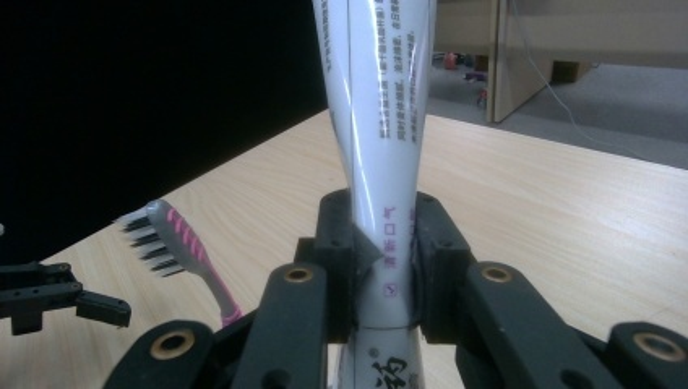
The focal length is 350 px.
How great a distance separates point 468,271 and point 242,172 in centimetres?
47.2

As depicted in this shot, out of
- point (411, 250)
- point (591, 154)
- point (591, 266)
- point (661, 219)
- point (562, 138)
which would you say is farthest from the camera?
point (562, 138)

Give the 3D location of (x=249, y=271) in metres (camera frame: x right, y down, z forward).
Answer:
(-0.093, 0.076, 0.348)

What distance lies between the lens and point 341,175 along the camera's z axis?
451 millimetres

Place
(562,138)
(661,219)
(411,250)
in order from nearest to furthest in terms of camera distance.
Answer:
(411,250), (661,219), (562,138)

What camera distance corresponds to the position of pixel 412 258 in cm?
8.4

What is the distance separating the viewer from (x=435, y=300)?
76 millimetres

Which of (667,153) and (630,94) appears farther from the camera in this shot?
(630,94)

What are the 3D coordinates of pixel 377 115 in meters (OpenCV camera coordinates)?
(0.008, -0.018, 0.080)

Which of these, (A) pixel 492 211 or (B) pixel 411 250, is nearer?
(B) pixel 411 250

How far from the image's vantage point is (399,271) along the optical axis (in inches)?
3.23

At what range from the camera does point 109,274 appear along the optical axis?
386 millimetres

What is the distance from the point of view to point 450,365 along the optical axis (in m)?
0.237

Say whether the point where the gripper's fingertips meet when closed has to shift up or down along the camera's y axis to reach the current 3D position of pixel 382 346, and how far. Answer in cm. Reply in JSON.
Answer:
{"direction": "down", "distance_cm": 2.8}

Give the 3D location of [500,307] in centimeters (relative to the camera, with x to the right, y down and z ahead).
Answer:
(2.7, 1.9, 6.0)

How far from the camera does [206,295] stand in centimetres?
33.2

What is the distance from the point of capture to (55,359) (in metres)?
0.308

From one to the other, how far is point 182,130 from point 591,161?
647 mm

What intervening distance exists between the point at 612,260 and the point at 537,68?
174.1cm

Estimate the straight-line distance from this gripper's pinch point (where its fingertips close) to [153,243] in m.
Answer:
0.074

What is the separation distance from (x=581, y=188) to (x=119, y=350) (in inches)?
17.90

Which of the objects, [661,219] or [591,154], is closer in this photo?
[661,219]

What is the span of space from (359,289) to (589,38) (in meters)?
1.625

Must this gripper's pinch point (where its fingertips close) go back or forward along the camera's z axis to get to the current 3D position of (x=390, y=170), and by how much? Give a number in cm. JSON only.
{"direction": "back", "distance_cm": 3.1}

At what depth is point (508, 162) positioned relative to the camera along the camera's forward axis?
0.405 m

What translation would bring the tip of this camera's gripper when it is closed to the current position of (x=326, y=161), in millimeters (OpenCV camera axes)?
(-31, -52, 375)
